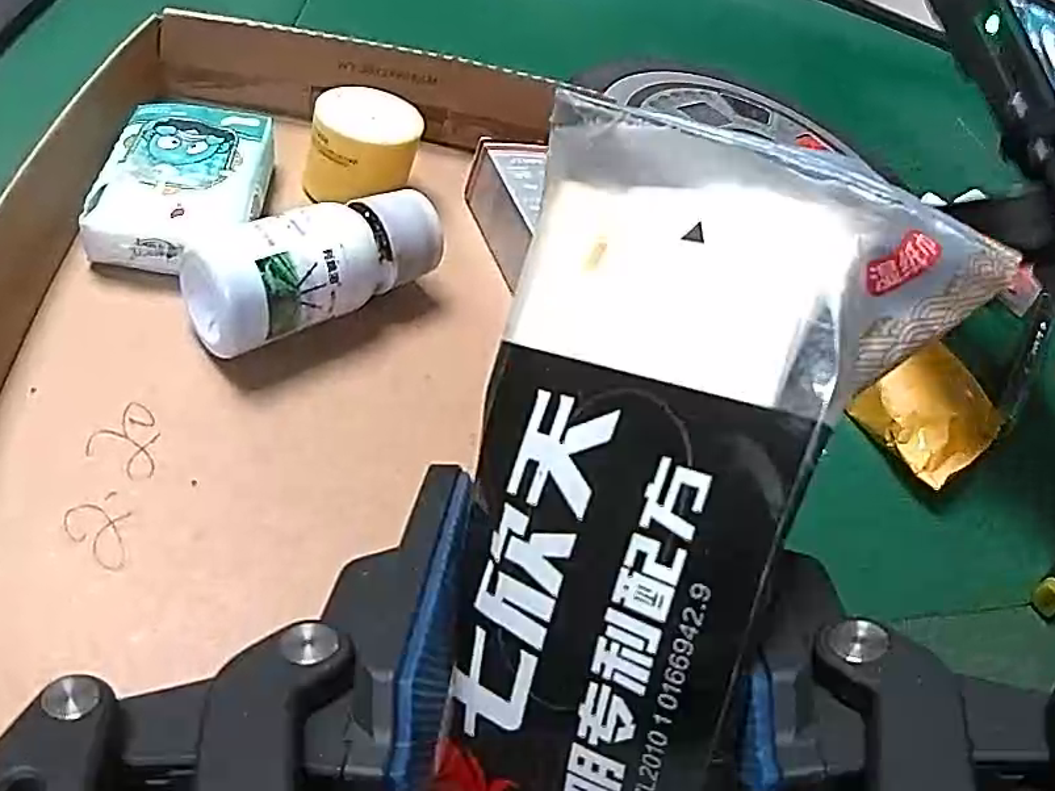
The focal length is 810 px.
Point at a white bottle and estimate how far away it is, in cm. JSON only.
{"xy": [283, 273], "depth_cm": 20.6}
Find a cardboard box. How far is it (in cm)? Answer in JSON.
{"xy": [71, 493], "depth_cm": 16.9}
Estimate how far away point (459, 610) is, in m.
0.092
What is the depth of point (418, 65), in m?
0.317
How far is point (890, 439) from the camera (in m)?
0.280
